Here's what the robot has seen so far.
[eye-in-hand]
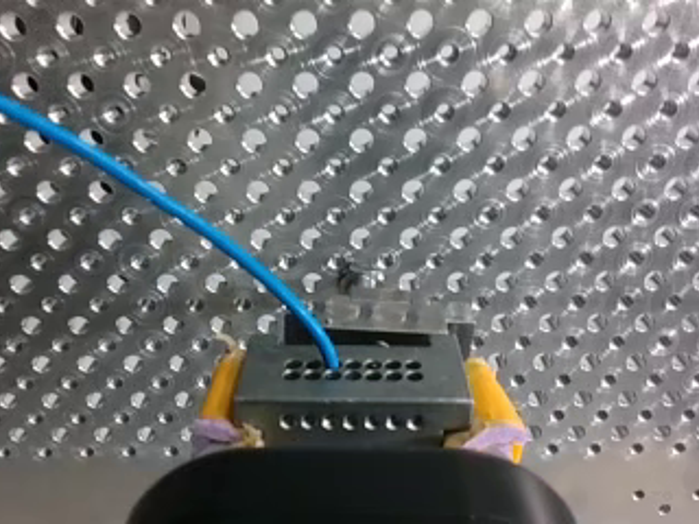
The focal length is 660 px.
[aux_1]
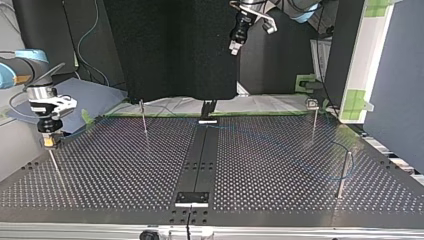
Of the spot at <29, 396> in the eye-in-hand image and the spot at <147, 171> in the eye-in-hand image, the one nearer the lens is the spot at <147, 171> in the eye-in-hand image.
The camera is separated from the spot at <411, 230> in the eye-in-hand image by 0.271 m.
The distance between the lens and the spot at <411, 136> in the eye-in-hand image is 0.253 m.
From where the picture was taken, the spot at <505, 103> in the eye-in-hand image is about 0.249 m away.
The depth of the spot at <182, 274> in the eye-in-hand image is 0.272 m.
